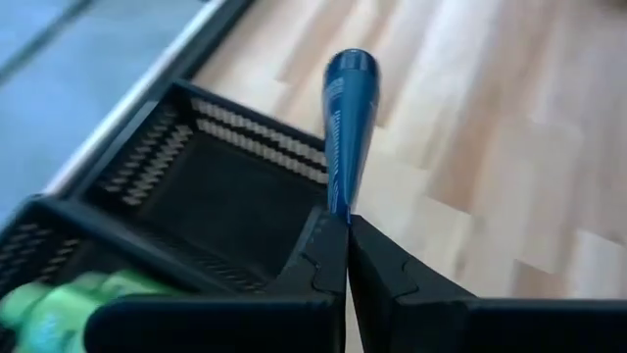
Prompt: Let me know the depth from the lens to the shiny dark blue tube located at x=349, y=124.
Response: roughly 12.0 centimetres

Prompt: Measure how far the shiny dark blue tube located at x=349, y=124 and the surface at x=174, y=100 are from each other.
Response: roughly 17.0 centimetres

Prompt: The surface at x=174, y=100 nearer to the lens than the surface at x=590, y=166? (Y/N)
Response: Y

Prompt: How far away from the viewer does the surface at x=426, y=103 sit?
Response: roughly 30.0 centimetres

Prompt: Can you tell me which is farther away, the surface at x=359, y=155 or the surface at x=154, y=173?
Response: the surface at x=154, y=173

